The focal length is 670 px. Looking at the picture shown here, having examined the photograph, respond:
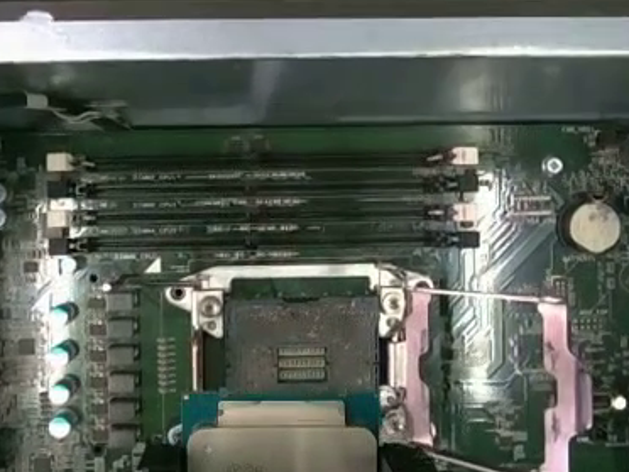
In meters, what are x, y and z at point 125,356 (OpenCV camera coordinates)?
(-0.071, 0.045, 0.248)

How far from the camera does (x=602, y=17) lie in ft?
0.379

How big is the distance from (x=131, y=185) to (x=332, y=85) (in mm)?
98

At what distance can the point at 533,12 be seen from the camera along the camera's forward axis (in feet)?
0.374

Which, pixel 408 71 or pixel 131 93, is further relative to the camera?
pixel 131 93

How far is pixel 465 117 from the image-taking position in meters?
0.262

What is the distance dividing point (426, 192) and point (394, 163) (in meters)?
0.016

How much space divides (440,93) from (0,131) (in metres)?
0.163

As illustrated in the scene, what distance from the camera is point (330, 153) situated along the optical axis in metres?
0.260

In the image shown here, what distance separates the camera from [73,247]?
237 millimetres

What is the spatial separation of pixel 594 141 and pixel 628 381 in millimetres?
96

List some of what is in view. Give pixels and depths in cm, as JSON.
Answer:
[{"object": "socket", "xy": [296, 344], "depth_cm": 25.9}]

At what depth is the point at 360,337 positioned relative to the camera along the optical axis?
10.29 inches

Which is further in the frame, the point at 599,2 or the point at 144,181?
the point at 144,181

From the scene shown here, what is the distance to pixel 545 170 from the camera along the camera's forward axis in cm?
27.2

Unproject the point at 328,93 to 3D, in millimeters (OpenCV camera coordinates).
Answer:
(4, -43, 205)

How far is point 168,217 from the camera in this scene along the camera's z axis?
0.254 m

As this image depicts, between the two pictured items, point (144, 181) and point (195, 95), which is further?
point (144, 181)
